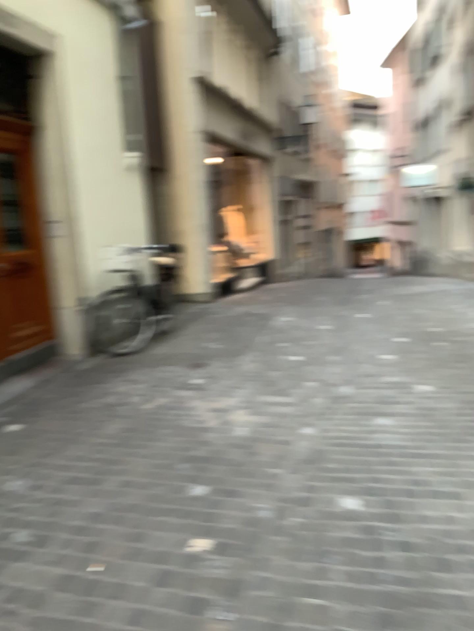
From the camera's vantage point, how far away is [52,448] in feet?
10.7

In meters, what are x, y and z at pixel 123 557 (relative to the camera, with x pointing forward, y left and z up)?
(2.23, 0.48, -1.02)

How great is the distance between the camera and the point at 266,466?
2.97 meters

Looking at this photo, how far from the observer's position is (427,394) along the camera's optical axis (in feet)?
12.8

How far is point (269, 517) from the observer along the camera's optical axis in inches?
97.4

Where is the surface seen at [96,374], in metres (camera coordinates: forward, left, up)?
(4.77, 1.27, -0.55)

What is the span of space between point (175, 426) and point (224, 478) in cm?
81

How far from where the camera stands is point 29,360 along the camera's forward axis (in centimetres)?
498

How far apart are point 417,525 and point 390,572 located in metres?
0.34

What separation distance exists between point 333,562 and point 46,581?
1.14m

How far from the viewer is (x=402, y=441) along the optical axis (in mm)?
3158

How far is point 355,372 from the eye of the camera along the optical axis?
456 cm

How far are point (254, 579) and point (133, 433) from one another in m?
1.59

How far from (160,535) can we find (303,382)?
225 centimetres

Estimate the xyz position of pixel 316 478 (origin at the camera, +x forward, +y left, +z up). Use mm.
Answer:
(2803, -411, -867)

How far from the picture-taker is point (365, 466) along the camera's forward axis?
2893 millimetres

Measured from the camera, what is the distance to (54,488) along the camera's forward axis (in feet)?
9.17
